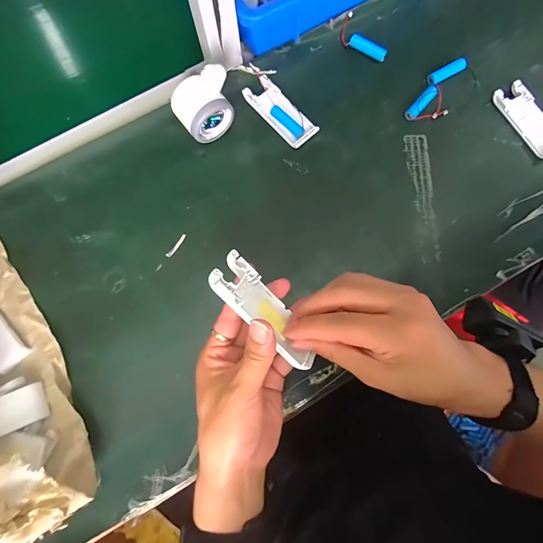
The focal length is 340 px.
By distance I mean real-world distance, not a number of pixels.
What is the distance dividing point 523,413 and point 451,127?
1.115ft

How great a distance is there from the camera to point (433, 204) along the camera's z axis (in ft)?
1.325

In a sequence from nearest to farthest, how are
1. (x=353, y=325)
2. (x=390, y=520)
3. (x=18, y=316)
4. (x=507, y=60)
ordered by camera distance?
1. (x=353, y=325)
2. (x=390, y=520)
3. (x=18, y=316)
4. (x=507, y=60)

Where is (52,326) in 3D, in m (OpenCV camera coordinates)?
(-0.249, 0.062, 0.386)

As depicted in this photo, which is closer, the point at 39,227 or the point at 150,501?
the point at 150,501

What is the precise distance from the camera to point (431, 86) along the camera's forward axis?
42.3 centimetres

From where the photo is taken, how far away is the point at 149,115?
1.511ft

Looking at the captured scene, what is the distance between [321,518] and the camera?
0.389 m

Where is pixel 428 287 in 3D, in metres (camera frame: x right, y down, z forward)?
(0.178, 0.018, 0.379)

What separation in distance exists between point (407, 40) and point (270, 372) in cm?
48.4

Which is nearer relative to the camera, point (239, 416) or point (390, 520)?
point (239, 416)

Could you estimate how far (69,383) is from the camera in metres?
0.371

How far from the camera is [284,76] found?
1.435 feet

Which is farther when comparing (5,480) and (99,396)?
(99,396)

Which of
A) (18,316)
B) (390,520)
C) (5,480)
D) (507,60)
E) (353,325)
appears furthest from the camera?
(507,60)

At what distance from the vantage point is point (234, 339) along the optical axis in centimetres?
27.8

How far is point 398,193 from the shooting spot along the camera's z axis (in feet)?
1.336

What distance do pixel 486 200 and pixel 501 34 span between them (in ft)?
0.856

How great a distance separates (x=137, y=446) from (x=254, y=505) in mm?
156

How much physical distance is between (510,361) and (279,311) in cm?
19.5

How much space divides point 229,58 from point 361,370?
1.309ft

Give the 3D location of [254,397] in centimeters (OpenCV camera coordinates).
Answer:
(-1.3, 9.2, 24.7)

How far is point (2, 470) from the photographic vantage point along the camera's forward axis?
305 mm
